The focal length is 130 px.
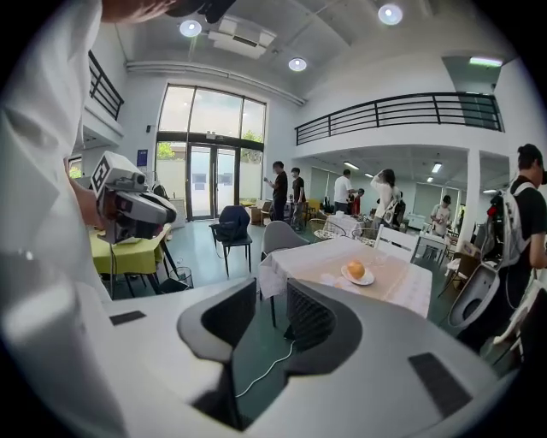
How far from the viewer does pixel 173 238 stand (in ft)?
8.153

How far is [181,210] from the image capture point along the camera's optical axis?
310.9 cm

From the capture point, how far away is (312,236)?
341.1cm

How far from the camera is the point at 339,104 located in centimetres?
297.4

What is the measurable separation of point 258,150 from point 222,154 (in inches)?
50.82

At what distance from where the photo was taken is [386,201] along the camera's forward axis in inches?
59.46

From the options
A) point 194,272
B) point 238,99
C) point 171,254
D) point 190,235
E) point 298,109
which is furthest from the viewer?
point 298,109

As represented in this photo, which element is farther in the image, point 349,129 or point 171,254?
point 349,129

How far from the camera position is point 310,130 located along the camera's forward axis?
13.459 ft

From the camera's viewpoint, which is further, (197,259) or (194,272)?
(197,259)

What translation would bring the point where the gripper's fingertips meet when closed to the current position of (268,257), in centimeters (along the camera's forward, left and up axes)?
(57.1, 1.6, -15.8)

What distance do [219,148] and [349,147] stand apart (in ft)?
12.841

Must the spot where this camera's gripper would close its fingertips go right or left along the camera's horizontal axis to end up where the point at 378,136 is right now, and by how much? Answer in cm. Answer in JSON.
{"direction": "right", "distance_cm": 255.2}

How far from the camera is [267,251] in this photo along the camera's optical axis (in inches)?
41.87

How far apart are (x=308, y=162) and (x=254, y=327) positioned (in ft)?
19.059

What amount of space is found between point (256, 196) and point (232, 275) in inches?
137.79

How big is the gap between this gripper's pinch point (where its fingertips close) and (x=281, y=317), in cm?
130.8

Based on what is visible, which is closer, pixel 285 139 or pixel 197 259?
pixel 197 259

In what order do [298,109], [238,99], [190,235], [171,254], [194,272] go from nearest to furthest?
[194,272]
[171,254]
[190,235]
[238,99]
[298,109]

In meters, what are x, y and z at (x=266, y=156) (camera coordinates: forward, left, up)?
(4.309, 0.243, 2.156)

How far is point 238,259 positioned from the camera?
6.594 ft

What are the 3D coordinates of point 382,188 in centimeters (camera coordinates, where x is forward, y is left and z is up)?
(153.0, -159.5, 42.8)

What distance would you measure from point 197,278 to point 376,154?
5.385 m

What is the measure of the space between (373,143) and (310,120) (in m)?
2.626

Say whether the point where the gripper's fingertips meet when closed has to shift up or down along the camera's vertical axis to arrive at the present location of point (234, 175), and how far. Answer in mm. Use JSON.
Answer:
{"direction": "up", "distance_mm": 1481}

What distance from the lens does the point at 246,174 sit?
14.347 feet

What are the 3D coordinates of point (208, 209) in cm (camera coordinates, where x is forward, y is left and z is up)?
(396.5, 209.7, 28.7)
